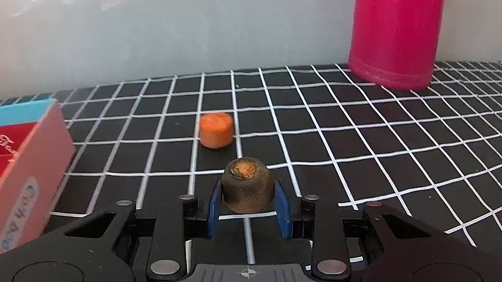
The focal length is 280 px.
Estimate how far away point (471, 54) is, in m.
0.462
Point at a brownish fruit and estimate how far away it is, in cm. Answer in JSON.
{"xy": [247, 183], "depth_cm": 13.6}
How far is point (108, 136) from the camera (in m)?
0.268
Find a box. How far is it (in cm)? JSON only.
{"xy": [21, 200], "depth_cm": 14.1}
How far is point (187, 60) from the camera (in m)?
0.420
